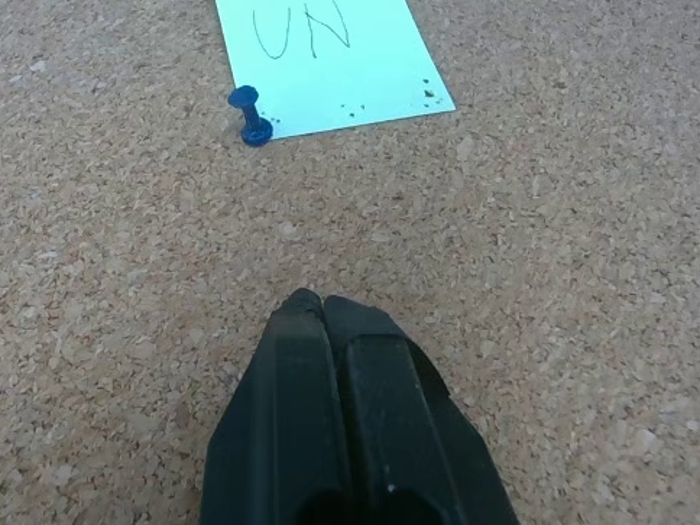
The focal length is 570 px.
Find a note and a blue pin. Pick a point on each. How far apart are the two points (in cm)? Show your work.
Note: at (324, 39), depth ≈ 15.3 cm
Blue pin: at (249, 119), depth ≈ 12.9 cm
Difference across the image ≈ 3.4 cm
Depth difference = 15.3 - 12.9 = 2.4 cm
Straight-line distance = √(difference across the image² + depth difference²) = √(3.4² + 2.4²) = 4.2 cm
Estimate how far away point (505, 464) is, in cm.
9.3
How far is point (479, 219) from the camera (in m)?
0.120
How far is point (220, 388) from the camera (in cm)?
10.1
